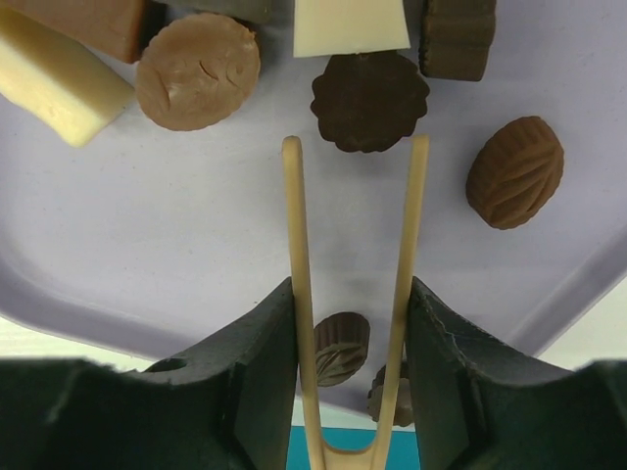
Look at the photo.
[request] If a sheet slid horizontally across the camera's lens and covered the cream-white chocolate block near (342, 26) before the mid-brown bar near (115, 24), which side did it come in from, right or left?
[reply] right
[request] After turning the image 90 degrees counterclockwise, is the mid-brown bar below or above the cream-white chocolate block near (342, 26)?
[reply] below
